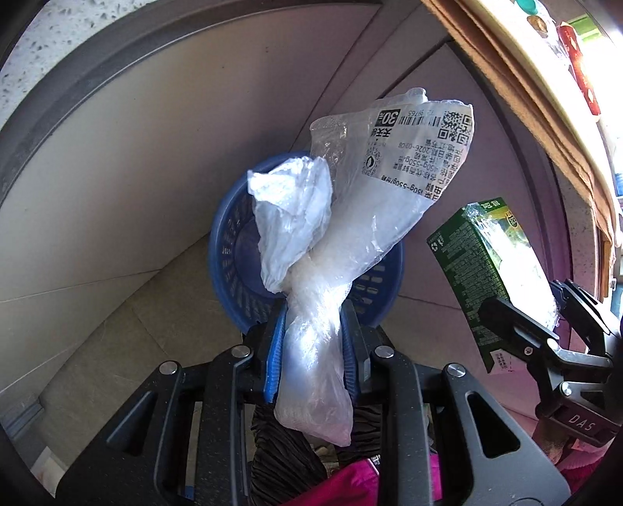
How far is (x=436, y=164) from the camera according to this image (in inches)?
2.96

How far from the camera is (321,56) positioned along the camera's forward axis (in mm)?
154

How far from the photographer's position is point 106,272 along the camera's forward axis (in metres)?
0.261

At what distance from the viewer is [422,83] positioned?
0.619ft

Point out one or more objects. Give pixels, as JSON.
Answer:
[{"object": "carton", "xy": [479, 269]}, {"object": "round blue slotted bin", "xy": [230, 249]}, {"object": "twisted clear plastic bag", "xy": [351, 218]}]

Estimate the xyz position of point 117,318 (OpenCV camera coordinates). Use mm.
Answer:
(-683, 256, 607)

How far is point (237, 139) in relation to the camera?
0.227 meters

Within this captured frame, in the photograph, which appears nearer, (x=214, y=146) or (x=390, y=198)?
(x=390, y=198)

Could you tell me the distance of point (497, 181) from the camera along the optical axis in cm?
18.8

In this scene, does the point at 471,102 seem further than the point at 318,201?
Yes

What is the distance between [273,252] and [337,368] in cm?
5.6

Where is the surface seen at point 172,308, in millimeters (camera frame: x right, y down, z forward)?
(-464, 208, 680)

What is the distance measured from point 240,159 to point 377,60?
0.213m

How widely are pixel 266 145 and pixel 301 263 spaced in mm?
256

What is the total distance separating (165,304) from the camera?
67.3cm

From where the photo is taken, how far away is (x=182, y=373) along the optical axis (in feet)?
0.204

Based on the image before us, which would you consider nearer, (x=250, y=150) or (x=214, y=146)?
(x=214, y=146)

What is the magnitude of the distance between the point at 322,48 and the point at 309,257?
0.166 meters
